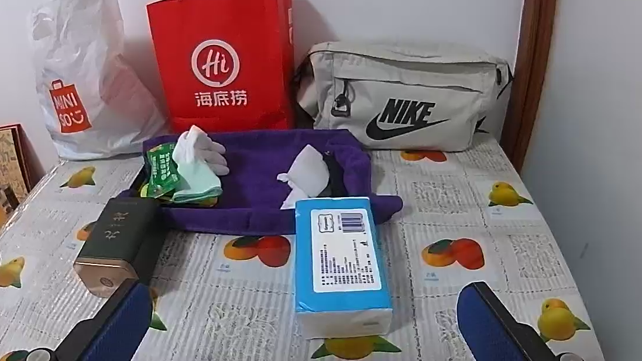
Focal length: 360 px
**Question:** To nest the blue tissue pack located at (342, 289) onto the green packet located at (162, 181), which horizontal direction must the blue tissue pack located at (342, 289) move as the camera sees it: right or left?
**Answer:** left

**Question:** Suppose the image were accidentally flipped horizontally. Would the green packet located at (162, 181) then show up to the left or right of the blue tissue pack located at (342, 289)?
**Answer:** right

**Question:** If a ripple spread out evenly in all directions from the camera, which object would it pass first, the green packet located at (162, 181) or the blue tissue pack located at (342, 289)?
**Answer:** the blue tissue pack

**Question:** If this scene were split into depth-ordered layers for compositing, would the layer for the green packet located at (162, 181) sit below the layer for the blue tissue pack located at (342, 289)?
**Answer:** yes

